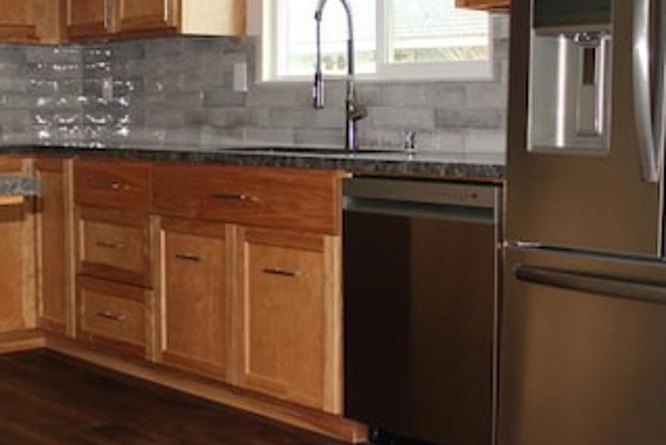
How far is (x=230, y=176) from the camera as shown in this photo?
12.5 feet

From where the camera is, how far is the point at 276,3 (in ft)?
15.2

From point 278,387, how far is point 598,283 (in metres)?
1.38

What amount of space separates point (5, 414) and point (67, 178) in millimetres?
1169

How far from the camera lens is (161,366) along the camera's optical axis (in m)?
4.27

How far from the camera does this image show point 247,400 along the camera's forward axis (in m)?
3.90

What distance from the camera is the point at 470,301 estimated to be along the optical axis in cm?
309

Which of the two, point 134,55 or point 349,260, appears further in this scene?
point 134,55

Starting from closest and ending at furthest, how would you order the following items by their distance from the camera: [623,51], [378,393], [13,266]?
1. [623,51]
2. [378,393]
3. [13,266]

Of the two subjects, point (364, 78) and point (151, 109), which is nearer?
point (364, 78)

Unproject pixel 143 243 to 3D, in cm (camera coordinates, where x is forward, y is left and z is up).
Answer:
(428, 73, -8)

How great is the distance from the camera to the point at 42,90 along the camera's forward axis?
556 centimetres

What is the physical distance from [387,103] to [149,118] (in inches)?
64.0

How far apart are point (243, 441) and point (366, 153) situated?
108 centimetres

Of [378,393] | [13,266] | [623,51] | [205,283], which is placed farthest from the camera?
[13,266]

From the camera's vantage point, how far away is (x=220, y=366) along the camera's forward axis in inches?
155

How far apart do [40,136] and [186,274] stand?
187cm

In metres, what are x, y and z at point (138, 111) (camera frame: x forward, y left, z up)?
(5.38, 0.93, 0.53)

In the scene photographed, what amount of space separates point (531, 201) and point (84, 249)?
240 centimetres

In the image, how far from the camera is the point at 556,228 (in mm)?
2724

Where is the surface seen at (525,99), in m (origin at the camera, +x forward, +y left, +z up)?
(2.77, -0.47, 0.30)

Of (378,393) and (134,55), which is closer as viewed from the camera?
(378,393)

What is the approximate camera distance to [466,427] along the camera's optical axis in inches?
123
